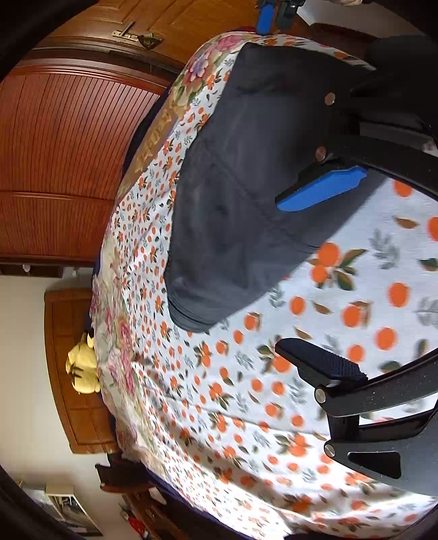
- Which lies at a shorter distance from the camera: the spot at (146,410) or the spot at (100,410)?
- The spot at (146,410).
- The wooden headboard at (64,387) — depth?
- Roughly 1068 mm.
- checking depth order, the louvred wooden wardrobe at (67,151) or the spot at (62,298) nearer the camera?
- The louvred wooden wardrobe at (67,151).
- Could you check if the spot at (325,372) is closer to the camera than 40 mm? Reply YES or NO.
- NO.
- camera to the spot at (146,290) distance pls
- Roughly 545 mm.
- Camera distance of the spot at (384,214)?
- Roughly 137 mm.
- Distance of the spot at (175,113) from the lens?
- Roughly 438 mm.
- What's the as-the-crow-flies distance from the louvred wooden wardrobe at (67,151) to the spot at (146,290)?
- Roughly 754 mm.
